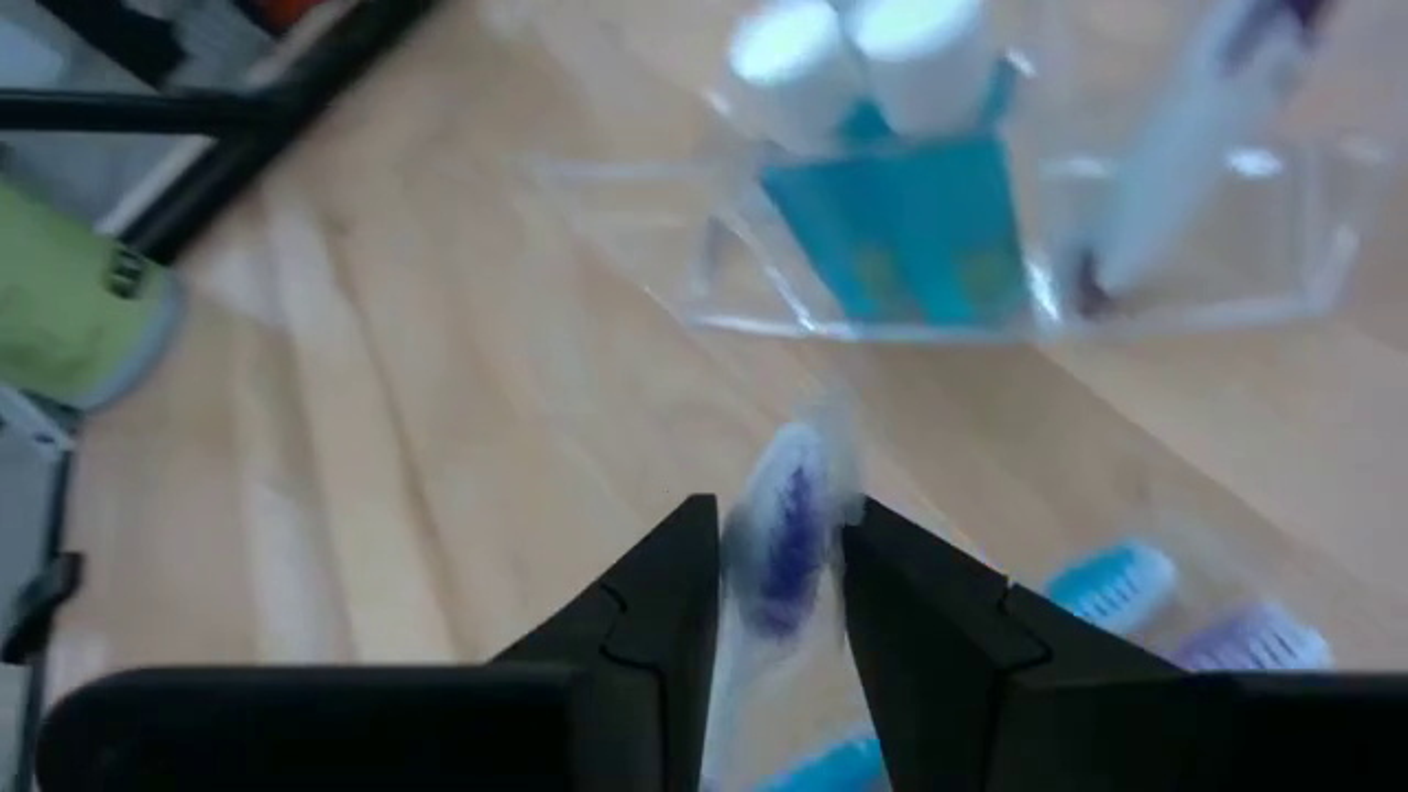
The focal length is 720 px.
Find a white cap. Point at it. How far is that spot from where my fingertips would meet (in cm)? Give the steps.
Where the fingertips would meet: at (777, 521), depth ≈ 10.9 cm
White cap: at (920, 40), depth ≈ 12.8 cm
Forward = object depth − fingertip depth = 12.8 − 10.9 = 1.9 cm
Right of the fingertips ≈ 2.8 cm
Down from the fingertips ≈ -8.4 cm
Distance = √(forward² + right² + down²) = √(1.9² + 2.8² + (-8.4)²) = 9.1 cm
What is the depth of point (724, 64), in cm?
30.5
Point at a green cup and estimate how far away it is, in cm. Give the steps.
Position in the image: (91, 300)
Edges: (18, 386), (98, 236)
Size in the image = √((98 − 18)² + (386 − 236)²) = 170 px
Real size ≈ 9.9 cm
Depth = focal length × real size ÷ size in the image = 720 × 9.9 ÷ 170 = 41.9 cm
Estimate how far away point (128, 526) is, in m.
0.371
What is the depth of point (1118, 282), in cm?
18.1
